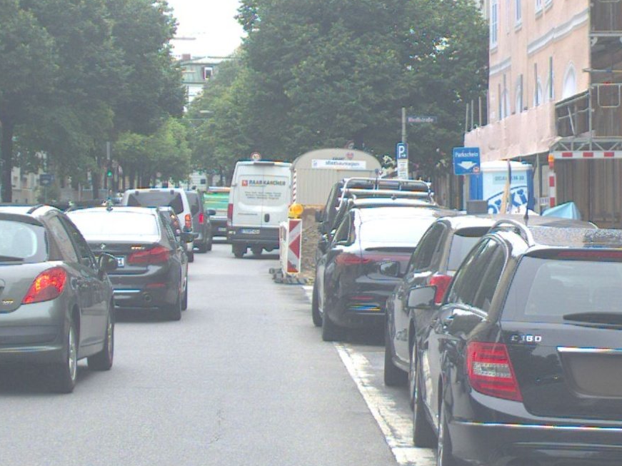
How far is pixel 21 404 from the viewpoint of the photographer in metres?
17.9

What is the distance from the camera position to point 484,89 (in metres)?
73.3

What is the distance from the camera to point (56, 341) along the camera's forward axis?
60.2ft

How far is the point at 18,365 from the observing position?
1881 centimetres

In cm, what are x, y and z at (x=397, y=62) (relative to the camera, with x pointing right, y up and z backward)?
(252, 496, -7159)

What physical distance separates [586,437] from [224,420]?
5.72 m

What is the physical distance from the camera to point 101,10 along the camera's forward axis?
189 feet

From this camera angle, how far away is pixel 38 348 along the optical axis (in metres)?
18.3

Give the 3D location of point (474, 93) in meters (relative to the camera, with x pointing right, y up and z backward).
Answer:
(4.96, 4.19, -74.20)

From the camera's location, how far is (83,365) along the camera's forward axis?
18.6m

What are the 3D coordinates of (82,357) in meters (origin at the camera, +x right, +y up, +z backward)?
(-1.72, -0.93, -18.48)

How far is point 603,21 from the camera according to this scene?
47791 mm

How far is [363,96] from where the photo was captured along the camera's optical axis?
71278mm
